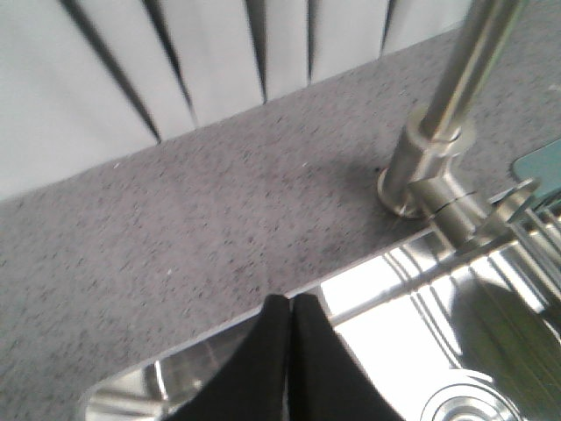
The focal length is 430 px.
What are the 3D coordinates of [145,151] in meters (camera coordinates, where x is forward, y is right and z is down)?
(0.378, -0.109, -0.037)

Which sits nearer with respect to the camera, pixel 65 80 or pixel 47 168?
pixel 65 80

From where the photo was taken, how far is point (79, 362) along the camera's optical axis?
30.1 centimetres

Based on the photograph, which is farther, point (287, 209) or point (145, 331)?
point (287, 209)

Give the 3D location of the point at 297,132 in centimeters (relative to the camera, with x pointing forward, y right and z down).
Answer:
(38.2, 2.4, -5.3)

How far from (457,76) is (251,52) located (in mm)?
161

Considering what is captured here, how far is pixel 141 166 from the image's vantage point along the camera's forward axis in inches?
14.63

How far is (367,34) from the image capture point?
0.379 meters

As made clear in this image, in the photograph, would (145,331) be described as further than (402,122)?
No

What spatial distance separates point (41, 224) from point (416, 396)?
38.0 centimetres

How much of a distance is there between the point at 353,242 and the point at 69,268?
0.219 meters

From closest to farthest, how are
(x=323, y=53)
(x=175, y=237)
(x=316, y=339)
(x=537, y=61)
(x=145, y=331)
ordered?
(x=316, y=339)
(x=145, y=331)
(x=175, y=237)
(x=323, y=53)
(x=537, y=61)

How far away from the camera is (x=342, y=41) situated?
37.4cm

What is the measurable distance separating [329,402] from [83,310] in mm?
297

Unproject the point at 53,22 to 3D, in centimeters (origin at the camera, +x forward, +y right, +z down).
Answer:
(24.9, -12.4, -9.8)

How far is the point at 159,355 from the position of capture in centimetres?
30.3

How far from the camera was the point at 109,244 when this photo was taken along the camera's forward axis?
13.40 inches

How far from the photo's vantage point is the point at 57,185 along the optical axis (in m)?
0.365

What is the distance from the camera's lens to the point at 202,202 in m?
0.355

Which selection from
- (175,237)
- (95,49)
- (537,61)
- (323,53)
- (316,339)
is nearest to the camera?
(316,339)

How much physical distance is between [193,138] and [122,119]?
68 mm

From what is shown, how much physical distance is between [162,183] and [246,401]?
12.40 inches

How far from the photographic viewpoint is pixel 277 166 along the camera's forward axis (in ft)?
1.206
